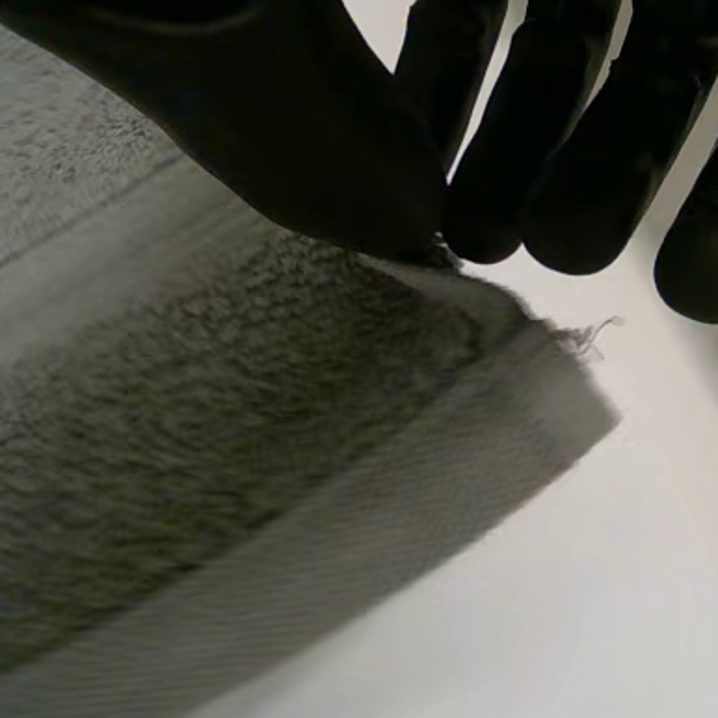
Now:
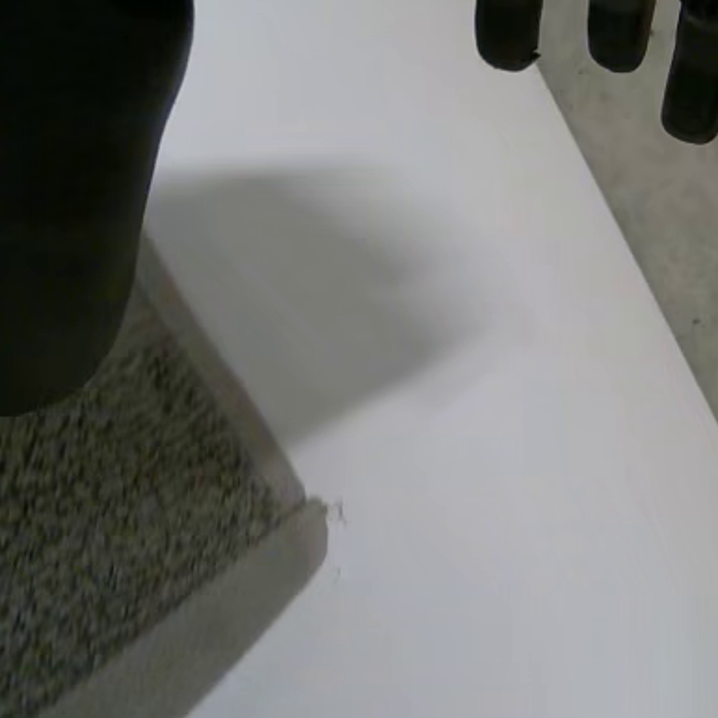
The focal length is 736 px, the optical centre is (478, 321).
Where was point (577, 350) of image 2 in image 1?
[669, 477]
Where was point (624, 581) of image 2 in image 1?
[703, 667]
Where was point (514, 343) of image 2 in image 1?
[610, 476]
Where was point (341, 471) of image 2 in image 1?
[476, 576]
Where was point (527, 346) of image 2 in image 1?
[622, 478]
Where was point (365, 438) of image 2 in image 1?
[492, 554]
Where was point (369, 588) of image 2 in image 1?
[493, 655]
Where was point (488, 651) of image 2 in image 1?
[579, 707]
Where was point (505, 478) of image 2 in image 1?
[597, 582]
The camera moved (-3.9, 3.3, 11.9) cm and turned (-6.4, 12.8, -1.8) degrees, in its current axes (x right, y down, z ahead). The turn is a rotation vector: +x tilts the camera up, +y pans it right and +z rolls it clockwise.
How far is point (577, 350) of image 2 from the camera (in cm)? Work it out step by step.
In image 1: (669, 477)
Lens distortion: small
With the camera's turn undone = (669, 477) rotated by (6.4, -12.8, 1.8) degrees = (495, 392)
Parallax in x = 495 - 577 = -82 px
Pixels from centre = 495 - 478 = 17 px
Depth = (focal length × move right - pixels from centre × move ahead) / parallax = (736 × (-3.9) - 17 × 11.9) / (-82) = (-2870.4 - 202.3) / (-82) = -3072.7 / (-82) = 37.5 cm
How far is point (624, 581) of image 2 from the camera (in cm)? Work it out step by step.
In image 1: (703, 667)
Lens distortion: small
With the camera's turn undone = (703, 667) rotated by (6.4, -12.8, 1.8) degrees = (517, 564)
Parallax in x = 517 - 624 = -107 px
Pixels from centre = 517 - 478 = 39 px
Depth = (focal length × move right - pixels from centre × move ahead) / parallax = (736 × (-3.9) - 39 × 11.9) / (-107) = (-2870.4 - 464.1) / (-107) = -3334.5 / (-107) = 31.2 cm
